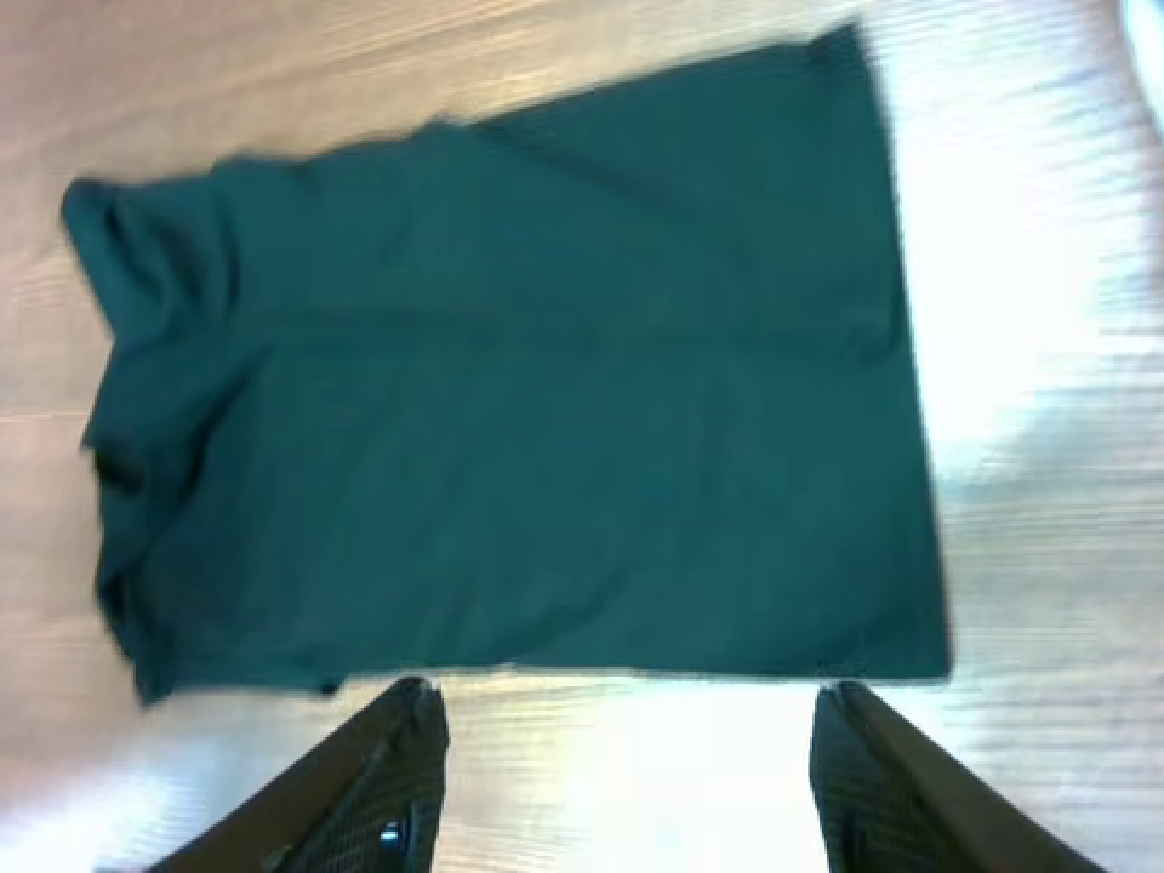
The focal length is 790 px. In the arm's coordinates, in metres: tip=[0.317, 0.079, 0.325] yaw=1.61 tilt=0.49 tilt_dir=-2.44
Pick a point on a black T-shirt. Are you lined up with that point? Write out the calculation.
Black T-shirt: pixel (505, 428)
Spot straight below the gripper: (828, 468)
Offset right in the picture ≈ -0.190 m
Offset up in the picture ≈ 0.017 m
Picture right, in the arm's axes = (cos(yaw), sin(yaw)) = (cos(1.61), sin(1.61)) = (-0.039, 0.999)
Picture up, in the arm's axes = (-sin(yaw), cos(yaw)) = (-0.999, -0.039)
Move = offset right × picture right + offset up × picture up = -0.190 × (-0.039, 0.999) + 0.017 × (-0.999, -0.039) = (-0.010, -0.190) m
Target = tip + move = (0.317, 0.079) + (-0.010, -0.190) = (0.307, -0.111) m
Length of the move = √((-0.010)² + (-0.190)²) = 0.190 m
Lined up (within 0.02 m)? 0.190 ≥ 0.02, so no
